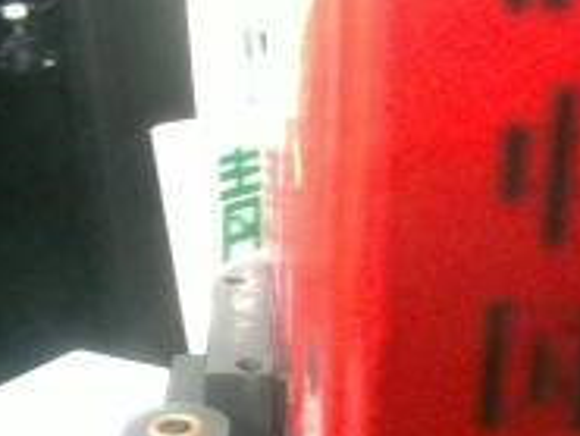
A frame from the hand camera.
Out of the surface at (58, 183) and the surface at (199, 214), which is closer in?
Looks like the surface at (199, 214).
What is the distance between the camera and the surface at (20, 280)? Roughly is fine.
Roughly 1.55 m from the viewpoint.
depth of the surface at (227, 148)
Roughly is fine.
0.34 m.
Checking: how far is the surface at (152, 425) from my camera right now? Roughly is fine.
That's 0.07 m.
Say the depth of the surface at (117, 362). Roughly is fine.
About 0.74 m.
